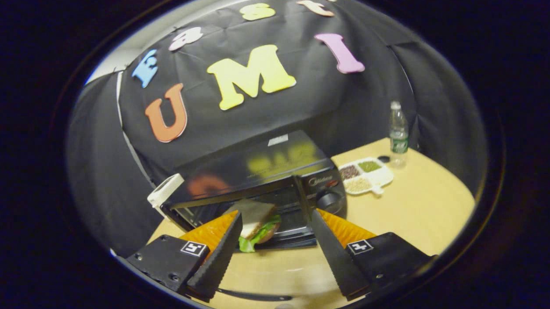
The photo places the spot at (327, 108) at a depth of 20.9in.
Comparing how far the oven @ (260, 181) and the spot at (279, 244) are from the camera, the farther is the spot at (279, 244).
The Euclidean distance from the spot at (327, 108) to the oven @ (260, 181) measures 19.6in.
